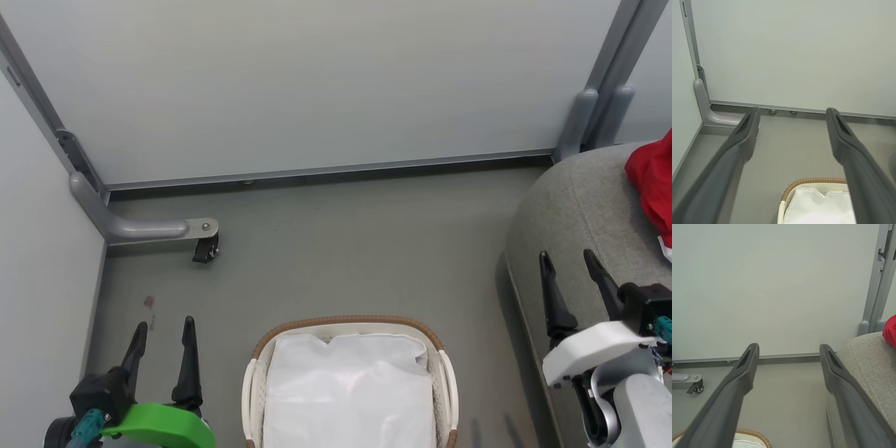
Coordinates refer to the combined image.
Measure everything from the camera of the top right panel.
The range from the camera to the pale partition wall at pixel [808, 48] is 57.0 centimetres.
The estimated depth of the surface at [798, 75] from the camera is 63.9 centimetres.
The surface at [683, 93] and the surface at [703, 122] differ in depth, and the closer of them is the surface at [683, 93].
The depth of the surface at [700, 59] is 58.5 centimetres.
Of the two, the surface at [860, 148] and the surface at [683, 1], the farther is the surface at [683, 1].
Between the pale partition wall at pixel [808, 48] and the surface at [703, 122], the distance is 45.8 centimetres.
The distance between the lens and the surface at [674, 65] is 38.9 centimetres.
